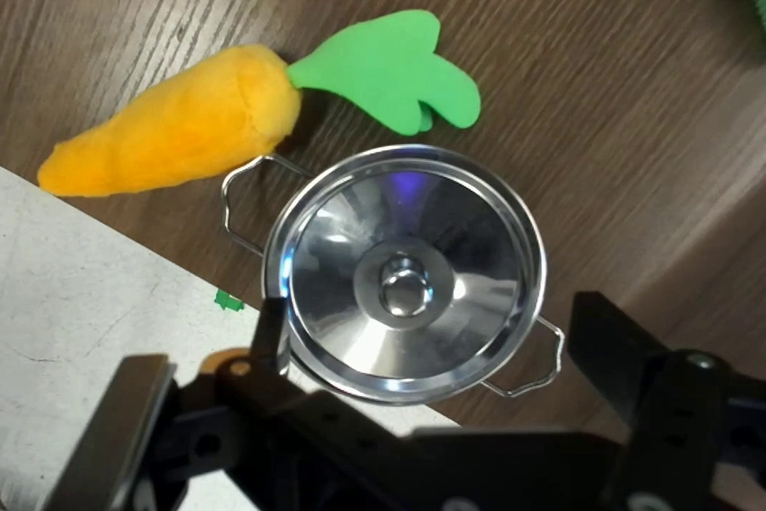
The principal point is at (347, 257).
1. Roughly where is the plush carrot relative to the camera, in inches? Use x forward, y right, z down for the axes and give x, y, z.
(6.8, -2.2, -1.7)
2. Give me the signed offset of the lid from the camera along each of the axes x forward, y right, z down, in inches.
(7.6, -0.1, 0.4)
